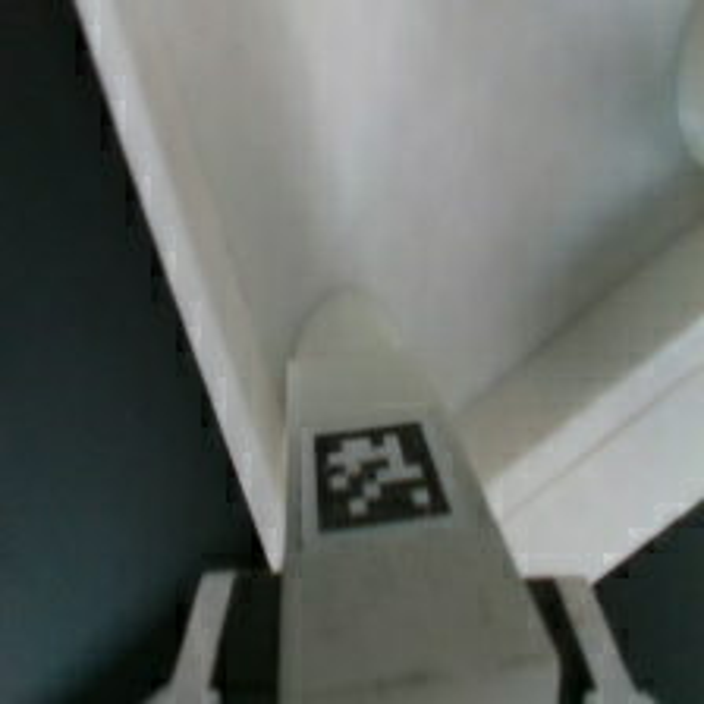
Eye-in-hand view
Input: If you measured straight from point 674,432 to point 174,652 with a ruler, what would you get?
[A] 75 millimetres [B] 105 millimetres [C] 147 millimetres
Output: [C] 147 millimetres
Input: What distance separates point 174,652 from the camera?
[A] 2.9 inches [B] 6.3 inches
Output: [B] 6.3 inches
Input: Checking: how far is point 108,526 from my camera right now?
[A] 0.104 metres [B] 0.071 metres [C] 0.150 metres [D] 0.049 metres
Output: [C] 0.150 metres
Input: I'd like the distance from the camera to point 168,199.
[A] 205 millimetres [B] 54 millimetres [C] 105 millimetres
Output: [C] 105 millimetres
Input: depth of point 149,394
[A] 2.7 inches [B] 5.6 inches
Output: [B] 5.6 inches
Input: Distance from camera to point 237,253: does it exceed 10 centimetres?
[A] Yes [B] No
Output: [A] Yes
